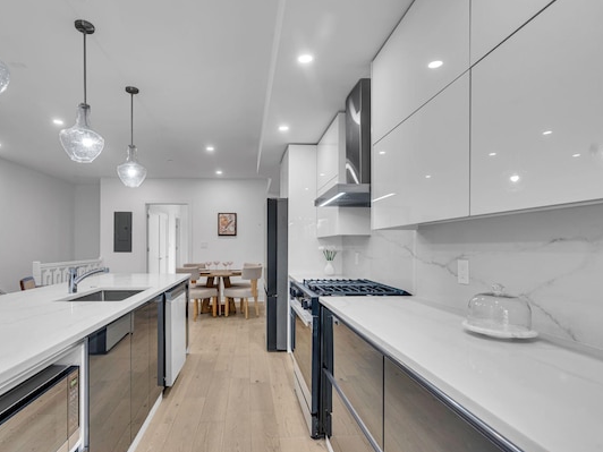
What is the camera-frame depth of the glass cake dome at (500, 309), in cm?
100.1
